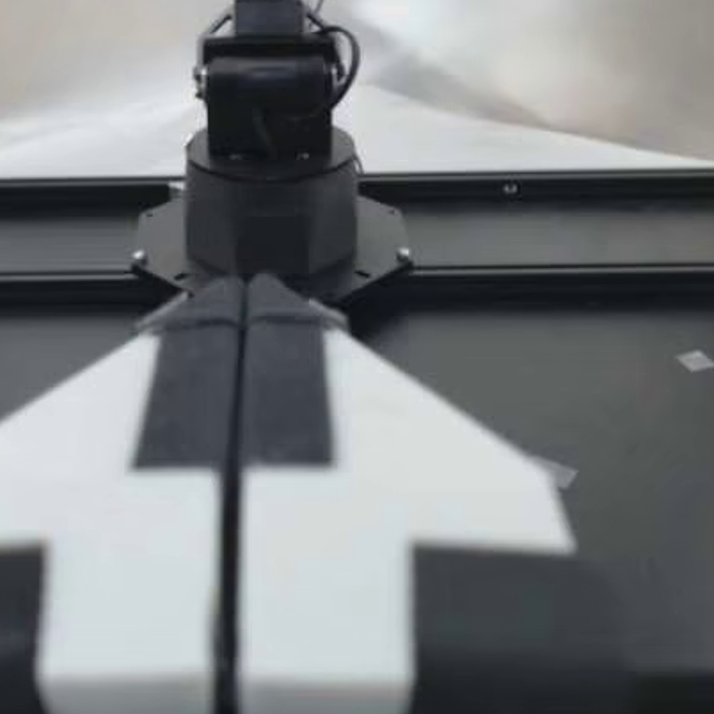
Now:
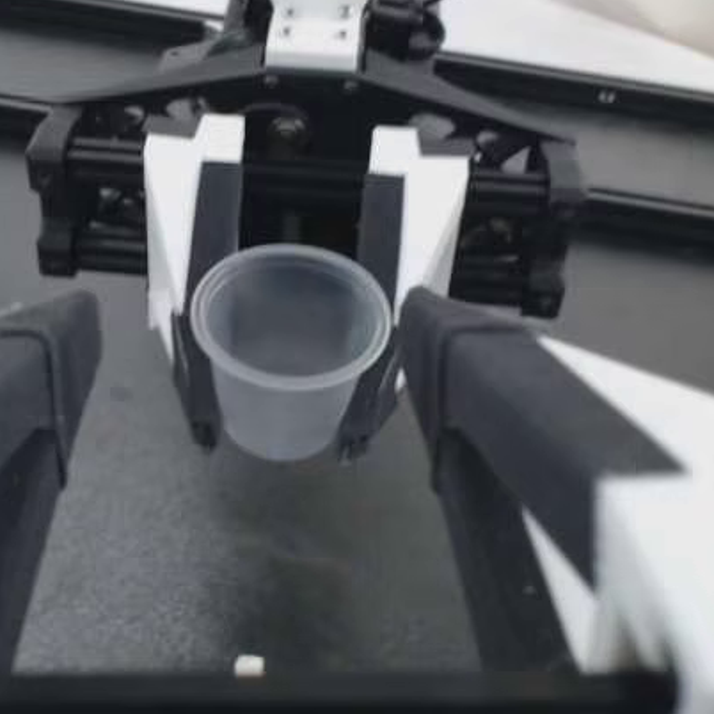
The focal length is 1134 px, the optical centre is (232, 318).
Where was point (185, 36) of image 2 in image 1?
[153, 200]
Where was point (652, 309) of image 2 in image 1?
[566, 355]
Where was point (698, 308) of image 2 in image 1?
[603, 347]
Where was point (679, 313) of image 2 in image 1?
[588, 354]
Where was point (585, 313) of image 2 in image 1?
[511, 367]
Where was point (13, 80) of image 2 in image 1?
[21, 260]
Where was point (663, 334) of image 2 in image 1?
[576, 373]
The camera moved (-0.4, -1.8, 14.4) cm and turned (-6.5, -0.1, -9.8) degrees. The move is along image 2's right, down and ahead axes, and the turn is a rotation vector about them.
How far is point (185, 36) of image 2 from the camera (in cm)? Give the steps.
Match in image 1: (153, 200)
Lens distortion: small
With the camera's turn undone = (153, 200) rotated by (6.5, 0.1, 9.8) degrees = (186, 57)
Parallax in y = 57 - 36 = 21 px
Pixels from centre = 57 - 318 = -261 px
Depth = (focal length · move down - pixels from centre · move ahead) / parallax = (1134 · (-1.8) - (-261) · 14.4) / 21 = (-2041.2 - (-3758.4)) / 21 = 1717.2 / 21 = 81.8 cm
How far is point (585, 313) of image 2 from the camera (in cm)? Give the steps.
Match in image 1: (511, 367)
Lens distortion: small
With the camera's turn undone = (511, 367) rotated by (6.5, 0.1, 9.8) degrees = (511, 286)
Parallax in x = 511 - 585 = -74 px
Pixels from centre = 511 - 232 = 279 px
Depth = (focal length · move right - pixels from centre · move ahead) / parallax = (1134 · (-0.4) - 279 · 14.4) / (-74) = (-453.6 - 4017.6) / (-74) = -4471.2 / (-74) = 60.4 cm
